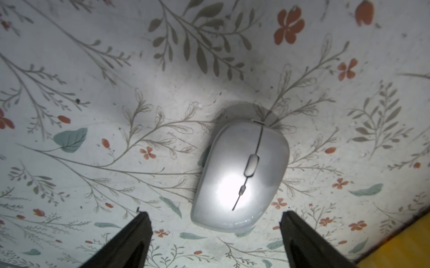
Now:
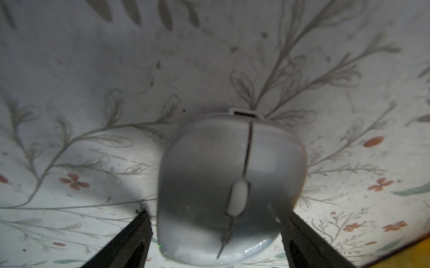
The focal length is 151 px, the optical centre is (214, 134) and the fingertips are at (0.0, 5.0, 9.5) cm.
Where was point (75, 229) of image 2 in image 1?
[128, 192]
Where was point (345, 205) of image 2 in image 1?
[318, 198]
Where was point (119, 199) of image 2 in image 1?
[169, 170]
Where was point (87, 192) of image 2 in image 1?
[151, 162]
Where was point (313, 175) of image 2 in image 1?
[295, 169]
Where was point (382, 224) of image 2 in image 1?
[347, 222]
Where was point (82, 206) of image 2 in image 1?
[143, 173]
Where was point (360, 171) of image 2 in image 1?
[325, 170]
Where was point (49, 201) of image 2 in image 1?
[124, 165]
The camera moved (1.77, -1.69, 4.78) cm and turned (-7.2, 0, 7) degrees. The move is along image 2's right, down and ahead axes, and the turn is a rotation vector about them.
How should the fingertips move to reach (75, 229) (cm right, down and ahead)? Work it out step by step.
In image 1: (128, 192)
Lens distortion: small
Corrected for the turn = (128, 192) rotated by (7.2, 0, -7) degrees = (138, 181)
Parallax in x = 138 − 75 = 63 px
Pixels from centre = 138 − 214 = -76 px
Depth = (focal length × move right − pixels from centre × move ahead) ÷ parallax = (151 × 1.77 − (-76) × 4.78) ÷ 63 = (267.27 − (-363.28)) ÷ 63 = 630.55 ÷ 63 = 10.0 cm
Right of the camera ≈ -9.2 cm
Down from the camera ≈ 6.0 cm
From the fingertips = (right, down, depth) − fingertips = (-9.2, 6.0, 10.0) − (0.0, 5.0, 9.5) = (-9.2, 1.0, 0.5) cm
Between the fingers? no
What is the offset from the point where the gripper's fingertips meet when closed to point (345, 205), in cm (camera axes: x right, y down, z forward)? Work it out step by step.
In image 1: (318, 198)
Lens distortion: small
Corrected for the turn = (318, 198) rotated by (7.2, 0, -7) degrees = (320, 164)
Parallax in y = 164 − 205 = -41 px
Pixels from centre = 164 − 134 = 30 px
Depth = (focal length × move down − pixels from centre × move ahead) ÷ parallax = (151 × (-1.69) − 30 × 4.78) ÷ (-41) = (-255.19 − 143.4) ÷ (-41) = -398.59 ÷ (-41) = 9.7 cm
Right of the camera ≈ 8.5 cm
Down from the camera ≈ 4.3 cm
From the fingertips = (right, down, depth) − fingertips = (8.5, 4.3, 9.7) − (0.0, 5.0, 9.5) = (8.5, -0.7, 0.2) cm
Between the fingers? no
